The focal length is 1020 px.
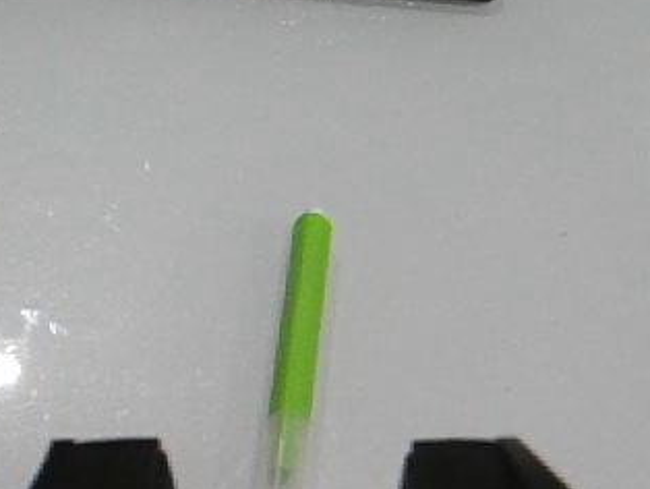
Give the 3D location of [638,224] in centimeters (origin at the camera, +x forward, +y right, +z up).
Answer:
(44.7, 13.4, 0.8)

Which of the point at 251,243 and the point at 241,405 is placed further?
the point at 251,243

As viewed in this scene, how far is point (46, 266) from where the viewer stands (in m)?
0.402

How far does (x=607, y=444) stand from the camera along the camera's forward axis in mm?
379

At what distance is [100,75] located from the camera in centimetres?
47.2

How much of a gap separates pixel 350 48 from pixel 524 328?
17.3cm

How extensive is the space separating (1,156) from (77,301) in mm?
86

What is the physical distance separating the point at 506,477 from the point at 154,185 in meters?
0.343

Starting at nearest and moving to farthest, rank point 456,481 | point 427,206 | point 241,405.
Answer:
point 456,481, point 241,405, point 427,206

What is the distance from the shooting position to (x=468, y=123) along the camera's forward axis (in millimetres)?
476

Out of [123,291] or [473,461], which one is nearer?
[473,461]

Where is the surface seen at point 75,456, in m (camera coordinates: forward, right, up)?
(0.106, -0.026, -0.022)

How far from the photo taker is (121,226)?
0.418m

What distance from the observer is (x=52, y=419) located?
1.184ft

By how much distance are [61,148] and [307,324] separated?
14.5 centimetres

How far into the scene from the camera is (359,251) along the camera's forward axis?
0.423m

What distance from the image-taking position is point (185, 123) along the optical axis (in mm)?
459

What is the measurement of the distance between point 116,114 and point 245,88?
62mm

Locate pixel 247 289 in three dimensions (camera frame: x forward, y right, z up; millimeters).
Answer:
(406, -31, -18)

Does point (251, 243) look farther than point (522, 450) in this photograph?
Yes

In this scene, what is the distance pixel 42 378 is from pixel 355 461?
118mm

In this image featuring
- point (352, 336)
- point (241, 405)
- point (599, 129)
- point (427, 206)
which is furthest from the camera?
point (599, 129)

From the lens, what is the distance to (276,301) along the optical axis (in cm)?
40.3
